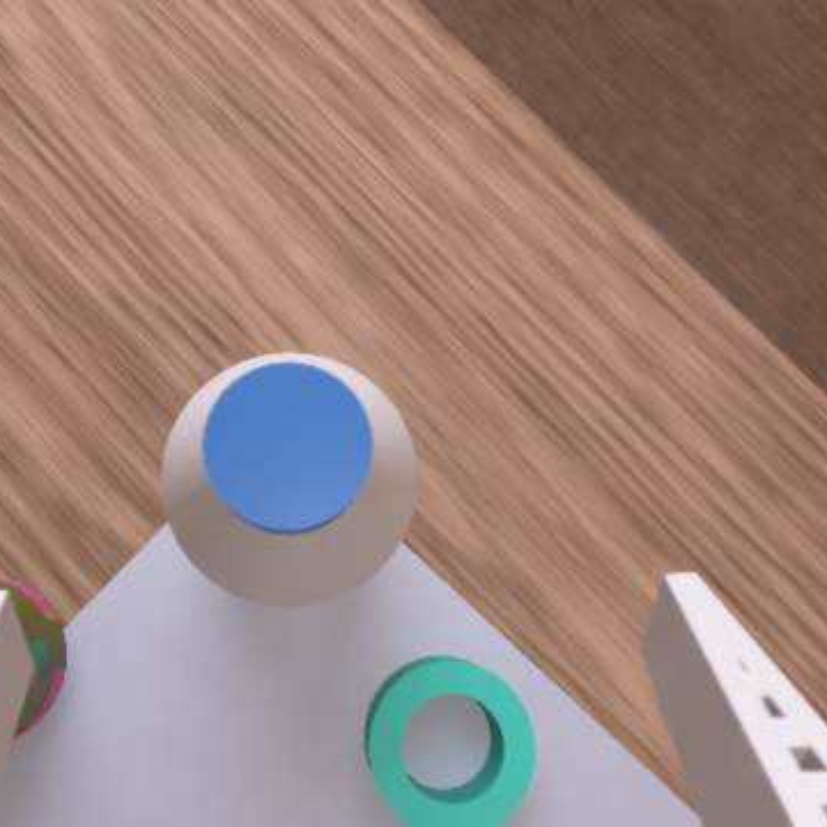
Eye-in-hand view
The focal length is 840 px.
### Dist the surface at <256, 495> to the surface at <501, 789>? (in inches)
6.3

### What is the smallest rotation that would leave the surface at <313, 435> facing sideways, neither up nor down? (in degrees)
90

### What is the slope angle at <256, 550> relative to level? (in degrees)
61

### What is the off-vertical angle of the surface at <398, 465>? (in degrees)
29

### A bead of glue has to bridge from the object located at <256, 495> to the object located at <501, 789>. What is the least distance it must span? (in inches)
1.3

